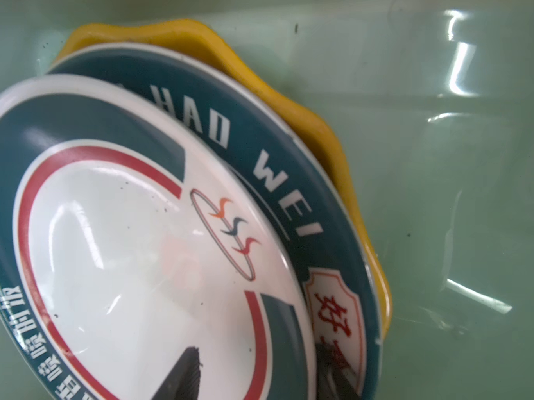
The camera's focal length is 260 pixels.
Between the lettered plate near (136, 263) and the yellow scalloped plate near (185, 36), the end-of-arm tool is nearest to the lettered plate.
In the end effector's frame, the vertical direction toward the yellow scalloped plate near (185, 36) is up.
